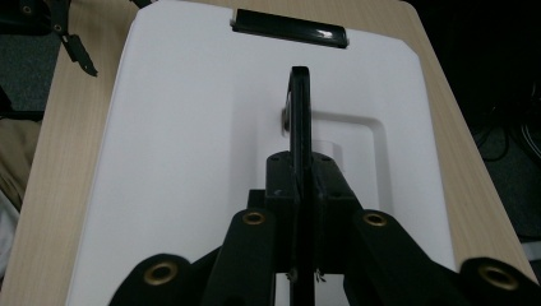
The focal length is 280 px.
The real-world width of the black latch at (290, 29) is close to 1.2cm.
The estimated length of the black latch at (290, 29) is 6.5cm.
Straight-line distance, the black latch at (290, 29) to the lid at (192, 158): 8.9cm.
